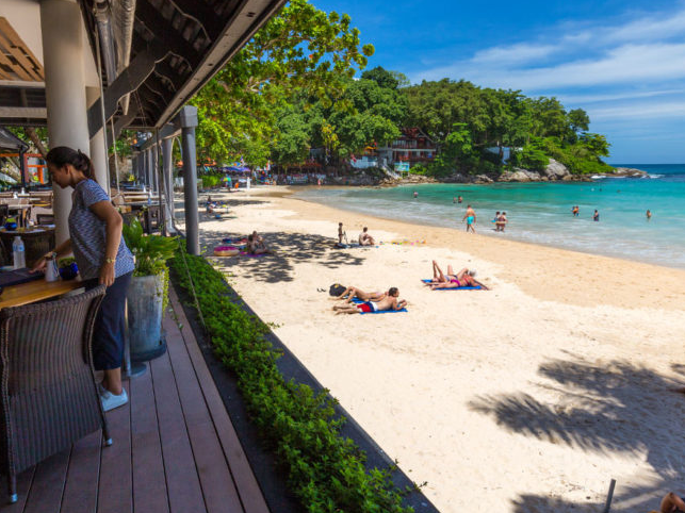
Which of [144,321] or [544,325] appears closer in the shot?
[144,321]

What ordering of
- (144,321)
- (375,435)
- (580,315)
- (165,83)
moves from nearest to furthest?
(144,321), (375,435), (165,83), (580,315)

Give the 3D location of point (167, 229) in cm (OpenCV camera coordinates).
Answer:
(-463, -73, 1239)

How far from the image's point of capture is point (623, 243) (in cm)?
2041

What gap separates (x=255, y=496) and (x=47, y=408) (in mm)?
1126

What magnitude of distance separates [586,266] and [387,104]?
170 feet

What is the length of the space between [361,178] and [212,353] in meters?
63.6

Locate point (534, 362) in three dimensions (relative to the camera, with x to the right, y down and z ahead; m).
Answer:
(2.56, 1.41, 6.73)

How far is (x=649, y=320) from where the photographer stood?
358 inches

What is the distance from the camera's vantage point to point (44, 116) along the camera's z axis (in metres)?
10.2

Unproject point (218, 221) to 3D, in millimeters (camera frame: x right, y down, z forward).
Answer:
(-5804, -1648, 22006)

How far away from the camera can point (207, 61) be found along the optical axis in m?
3.67

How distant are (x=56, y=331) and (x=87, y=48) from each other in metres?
4.69

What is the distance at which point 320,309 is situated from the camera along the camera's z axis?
8.69m

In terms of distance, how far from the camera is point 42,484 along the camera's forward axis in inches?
94.0

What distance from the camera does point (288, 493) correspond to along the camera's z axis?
235 centimetres

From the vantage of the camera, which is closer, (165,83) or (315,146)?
(165,83)

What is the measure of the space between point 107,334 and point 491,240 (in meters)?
18.1

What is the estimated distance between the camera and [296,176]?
69.0 m

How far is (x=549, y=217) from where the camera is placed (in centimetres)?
3013

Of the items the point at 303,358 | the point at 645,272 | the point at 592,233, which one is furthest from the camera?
the point at 592,233

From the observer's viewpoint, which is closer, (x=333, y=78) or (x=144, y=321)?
(x=144, y=321)

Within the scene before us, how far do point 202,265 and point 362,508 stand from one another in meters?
6.30
